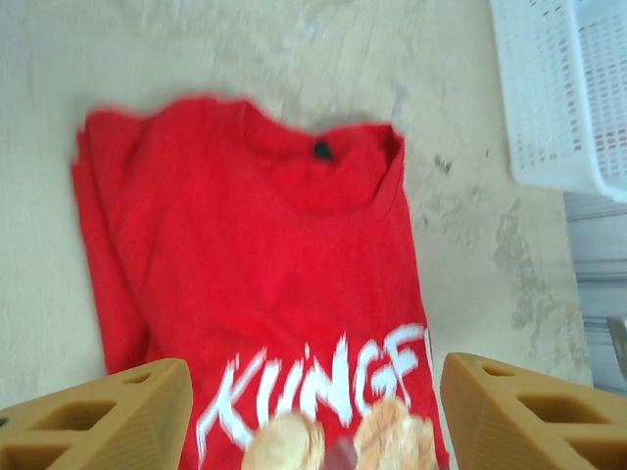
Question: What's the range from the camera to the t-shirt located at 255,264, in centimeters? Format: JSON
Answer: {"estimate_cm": 24.2}

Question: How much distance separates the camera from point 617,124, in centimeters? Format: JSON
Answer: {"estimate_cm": 57.4}

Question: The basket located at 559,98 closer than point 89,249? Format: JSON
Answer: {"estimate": false}

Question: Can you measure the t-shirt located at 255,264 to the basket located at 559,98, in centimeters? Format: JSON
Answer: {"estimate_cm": 40.5}

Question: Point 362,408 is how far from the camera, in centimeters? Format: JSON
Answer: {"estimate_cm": 27.0}

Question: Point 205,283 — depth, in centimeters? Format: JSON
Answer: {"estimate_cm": 21.7}

